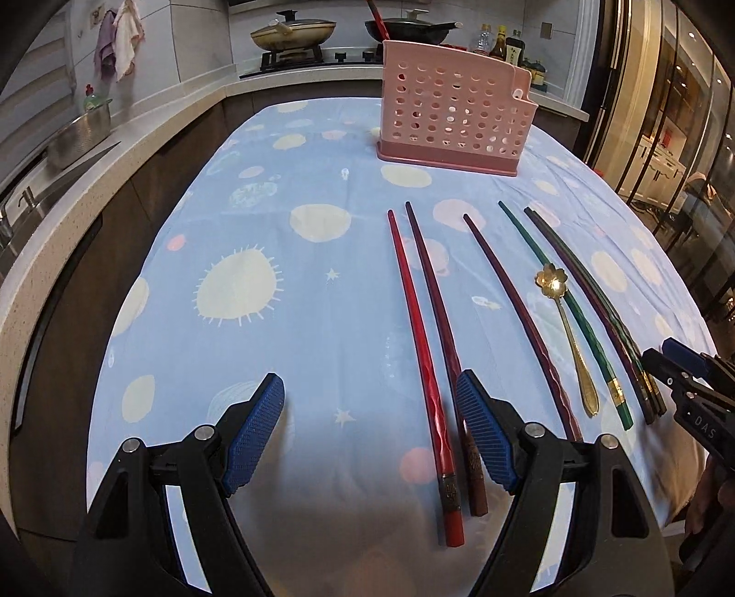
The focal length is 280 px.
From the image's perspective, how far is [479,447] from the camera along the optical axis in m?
0.09

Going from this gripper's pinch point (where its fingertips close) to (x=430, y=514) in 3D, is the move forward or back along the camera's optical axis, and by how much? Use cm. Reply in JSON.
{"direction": "back", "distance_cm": 2.9}

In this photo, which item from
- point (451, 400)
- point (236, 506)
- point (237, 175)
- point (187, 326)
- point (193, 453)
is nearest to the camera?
point (193, 453)

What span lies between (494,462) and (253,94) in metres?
0.93

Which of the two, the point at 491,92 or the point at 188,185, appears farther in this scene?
the point at 188,185

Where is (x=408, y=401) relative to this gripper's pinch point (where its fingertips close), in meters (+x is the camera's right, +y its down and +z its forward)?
(0.021, 0.018, 0.009)

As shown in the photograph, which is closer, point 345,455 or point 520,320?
point 345,455

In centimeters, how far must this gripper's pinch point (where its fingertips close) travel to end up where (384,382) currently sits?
1.9

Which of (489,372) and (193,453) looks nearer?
(193,453)

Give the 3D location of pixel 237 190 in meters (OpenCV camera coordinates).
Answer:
(-0.136, -0.113, 0.258)

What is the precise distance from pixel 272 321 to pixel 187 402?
0.07 meters

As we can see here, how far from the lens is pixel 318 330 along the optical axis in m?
0.16

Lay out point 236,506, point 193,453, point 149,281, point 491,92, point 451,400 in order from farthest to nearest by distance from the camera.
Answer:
point 491,92, point 149,281, point 451,400, point 236,506, point 193,453

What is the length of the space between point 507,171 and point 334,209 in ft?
0.77

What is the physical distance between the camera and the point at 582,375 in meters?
0.14

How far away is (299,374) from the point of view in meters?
0.15

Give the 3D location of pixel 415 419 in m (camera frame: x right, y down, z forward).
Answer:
(0.024, 0.061, 0.133)

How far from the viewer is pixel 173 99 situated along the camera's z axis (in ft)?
1.78

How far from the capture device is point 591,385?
137mm

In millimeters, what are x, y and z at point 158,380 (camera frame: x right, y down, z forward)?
(-130, 51, 135)

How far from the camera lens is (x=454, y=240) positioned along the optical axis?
21.6 centimetres

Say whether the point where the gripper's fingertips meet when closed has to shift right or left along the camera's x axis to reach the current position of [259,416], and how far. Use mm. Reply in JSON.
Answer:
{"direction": "left", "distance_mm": 39}

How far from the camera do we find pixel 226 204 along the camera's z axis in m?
0.24

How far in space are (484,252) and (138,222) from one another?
19.42 inches

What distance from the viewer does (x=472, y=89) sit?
224mm

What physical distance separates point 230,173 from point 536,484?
36.8cm

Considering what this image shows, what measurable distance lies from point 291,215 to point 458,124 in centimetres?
20.7
